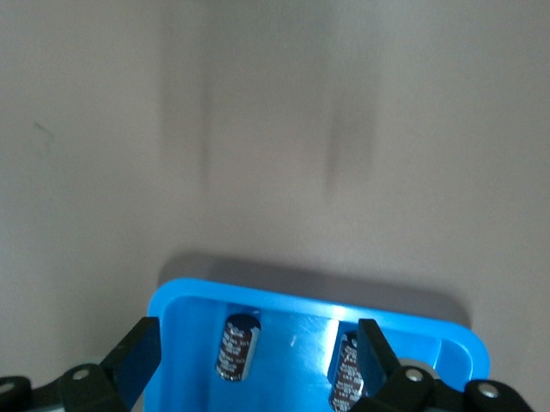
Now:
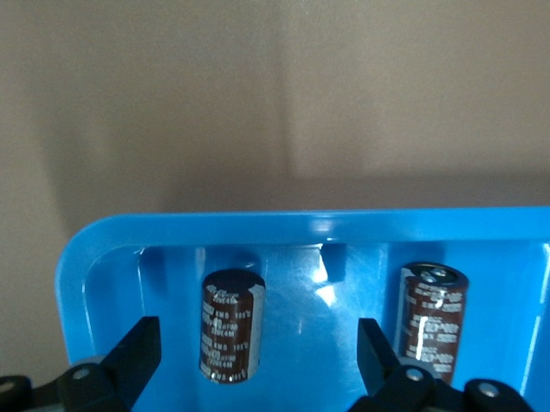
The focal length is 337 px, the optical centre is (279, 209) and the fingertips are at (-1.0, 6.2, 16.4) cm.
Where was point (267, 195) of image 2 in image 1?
[265, 281]
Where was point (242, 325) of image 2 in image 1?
[243, 349]
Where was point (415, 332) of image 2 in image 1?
[341, 374]
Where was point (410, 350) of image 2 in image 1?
[338, 384]
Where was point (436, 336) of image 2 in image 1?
[353, 378]
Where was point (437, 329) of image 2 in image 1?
[354, 374]
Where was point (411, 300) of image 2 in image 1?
[342, 355]
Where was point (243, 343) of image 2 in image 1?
[242, 359]
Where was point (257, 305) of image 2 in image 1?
[253, 339]
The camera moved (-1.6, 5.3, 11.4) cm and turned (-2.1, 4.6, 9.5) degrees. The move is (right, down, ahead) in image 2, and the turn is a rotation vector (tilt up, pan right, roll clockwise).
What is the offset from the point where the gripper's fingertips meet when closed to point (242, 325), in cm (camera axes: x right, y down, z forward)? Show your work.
Match in image 1: (243, 349)
Lens distortion: small
Corrected for the turn = (243, 349) rotated by (2.1, -4.6, -9.5) degrees = (239, 342)
Parallax in y = 342 − 325 = 17 px
Pixels from centre = 342 − 209 = 133 px
Depth = (focal length × move down − pixels from centre × move ahead) / parallax = (337 × 5.3 − 133 × 11.4) / 17 = (1786.1 − 1516.2) / 17 = 269.9 / 17 = 15.9 cm
Right of the camera = (x − centre x) × depth / focal length = (242 − 279) × 15.9 / 337 = -1.7 cm
Down from the camera = (y − centre y) × depth / focal length = (325 − 209) × 15.9 / 337 = 5.5 cm
From the fingertips = (right, down, depth) − fingertips = (-1.7, 5.5, 15.9) − (-1.0, 6.2, 16.4) = (-0.7, -0.7, -0.5) cm
Between the fingers? yes
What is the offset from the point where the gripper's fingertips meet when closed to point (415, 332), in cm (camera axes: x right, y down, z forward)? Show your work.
Match in image 1: (341, 374)
Lens distortion: small
Corrected for the turn = (341, 374) rotated by (2.1, -4.6, -9.5) degrees = (337, 347)
Parallax in x = 337 − 415 = -78 px
Pixels from centre = 337 − 279 = 58 px
Depth = (focal length × move right − pixels from centre × move ahead) / parallax = (337 × (-1.6) − 58 × 11.4) / (-78) = (-539.2 − 661.2) / (-78) = -1200.4 / (-78) = 15.4 cm
Right of the camera = (x − centre x) × depth / focal length = (415 − 279) × 15.4 / 337 = 6.2 cm
Down from the camera = (y − centre y) × depth / focal length = (332 − 209) × 15.4 / 337 = 5.6 cm
From the fingertips = (right, down, depth) − fingertips = (6.2, 5.6, 15.4) − (-1.0, 6.2, 16.4) = (7.2, -0.6, -1.0) cm
Between the fingers? no
